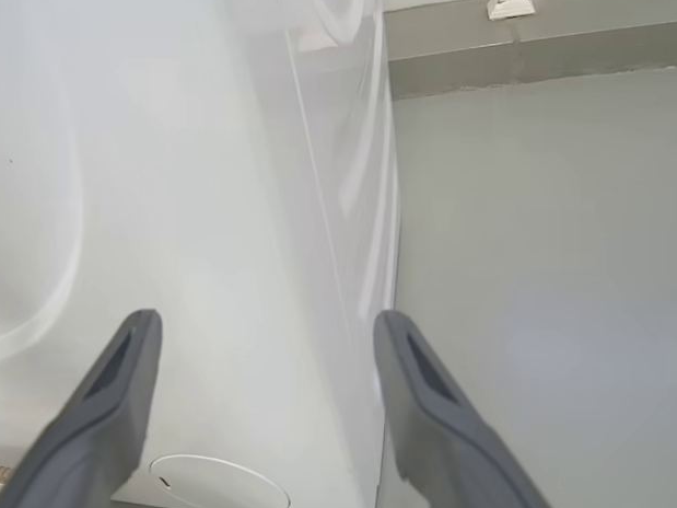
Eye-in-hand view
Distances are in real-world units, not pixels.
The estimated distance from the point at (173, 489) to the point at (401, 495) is 17.2cm.
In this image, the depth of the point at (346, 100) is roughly 30.3cm.
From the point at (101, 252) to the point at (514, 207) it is 53.0cm.
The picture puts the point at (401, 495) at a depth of 42.1cm.
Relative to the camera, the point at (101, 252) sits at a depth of 21.8cm.
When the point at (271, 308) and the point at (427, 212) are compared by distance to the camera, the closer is the point at (271, 308).
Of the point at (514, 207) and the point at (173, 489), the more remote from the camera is the point at (514, 207).
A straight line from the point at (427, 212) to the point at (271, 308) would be 46.3cm long.
